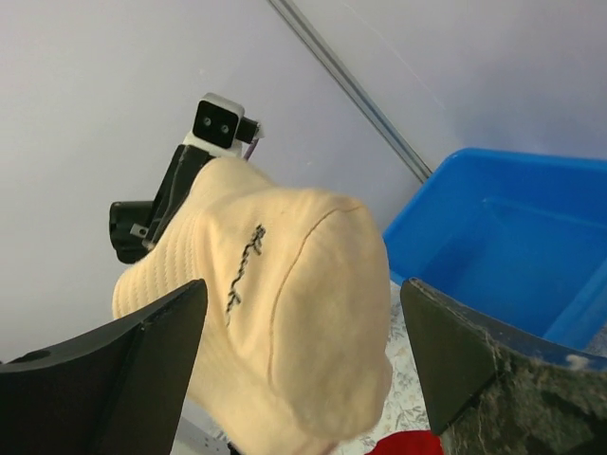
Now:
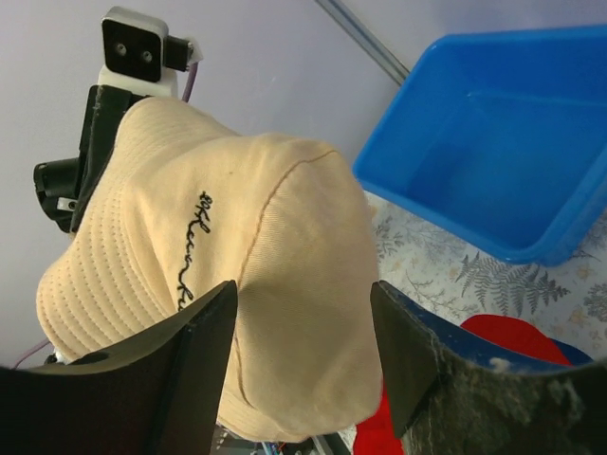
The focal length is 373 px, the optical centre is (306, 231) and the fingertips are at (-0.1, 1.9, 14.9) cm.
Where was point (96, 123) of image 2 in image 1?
[179, 171]
